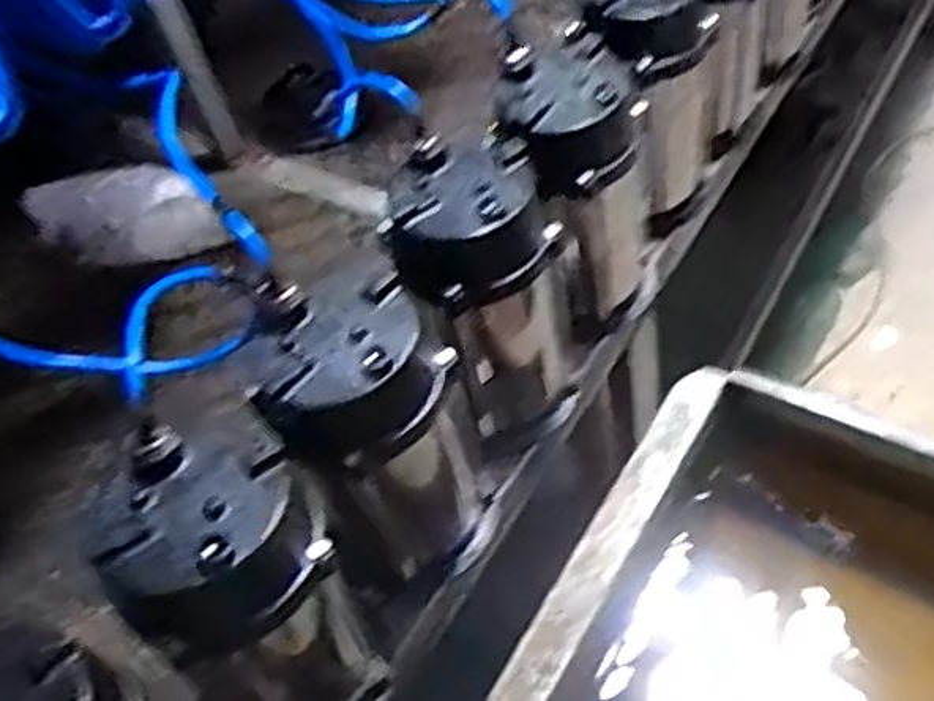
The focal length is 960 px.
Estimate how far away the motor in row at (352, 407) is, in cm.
70.8
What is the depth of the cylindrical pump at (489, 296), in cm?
79.6
